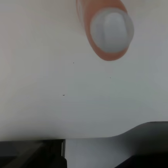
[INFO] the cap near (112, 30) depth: 14.6 cm
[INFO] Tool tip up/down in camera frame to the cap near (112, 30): up
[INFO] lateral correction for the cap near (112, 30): left by 0.5 cm
